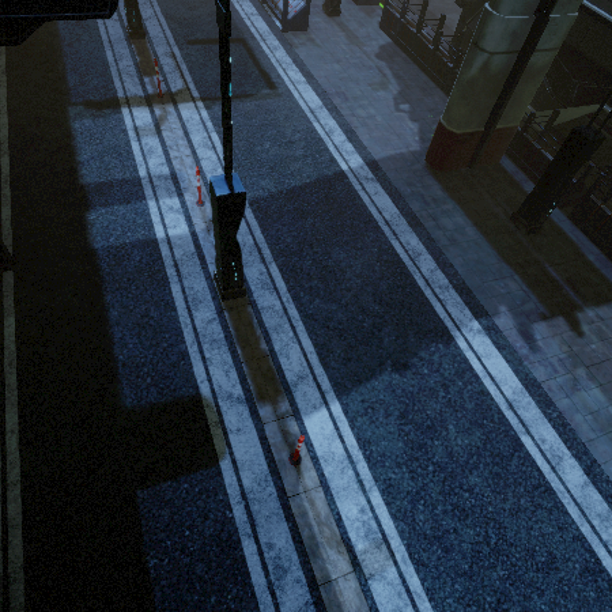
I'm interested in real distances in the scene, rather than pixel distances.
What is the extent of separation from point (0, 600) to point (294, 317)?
6.11 meters

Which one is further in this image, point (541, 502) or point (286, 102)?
point (286, 102)

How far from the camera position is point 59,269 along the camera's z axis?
8.62 meters

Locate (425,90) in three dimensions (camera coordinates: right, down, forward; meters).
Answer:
(3.90, -7.02, 15.02)

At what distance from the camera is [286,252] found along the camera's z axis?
9666 mm

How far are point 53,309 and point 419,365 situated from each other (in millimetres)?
6944

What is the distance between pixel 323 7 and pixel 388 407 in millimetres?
16929

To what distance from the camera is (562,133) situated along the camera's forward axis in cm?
1308

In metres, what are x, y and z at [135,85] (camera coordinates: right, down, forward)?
(-5.01, -6.41, 13.17)

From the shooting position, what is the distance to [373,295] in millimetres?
9186

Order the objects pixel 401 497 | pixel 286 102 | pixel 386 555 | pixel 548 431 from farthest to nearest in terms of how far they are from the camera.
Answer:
1. pixel 286 102
2. pixel 548 431
3. pixel 401 497
4. pixel 386 555

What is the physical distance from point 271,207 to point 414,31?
10.0 m

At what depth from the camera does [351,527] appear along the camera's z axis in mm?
6315

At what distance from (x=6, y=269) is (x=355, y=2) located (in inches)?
691

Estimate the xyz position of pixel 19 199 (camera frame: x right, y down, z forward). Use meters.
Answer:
(-6.35, -2.33, 9.70)

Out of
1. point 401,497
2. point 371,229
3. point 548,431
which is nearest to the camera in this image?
point 401,497

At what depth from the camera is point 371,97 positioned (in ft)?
47.0

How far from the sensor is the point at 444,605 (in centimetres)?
579

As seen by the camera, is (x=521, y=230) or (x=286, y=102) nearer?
(x=521, y=230)

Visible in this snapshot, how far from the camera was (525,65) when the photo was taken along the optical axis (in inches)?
403

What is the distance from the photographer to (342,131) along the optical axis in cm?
1292

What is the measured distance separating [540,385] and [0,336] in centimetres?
994

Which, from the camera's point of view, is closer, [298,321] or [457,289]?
[298,321]
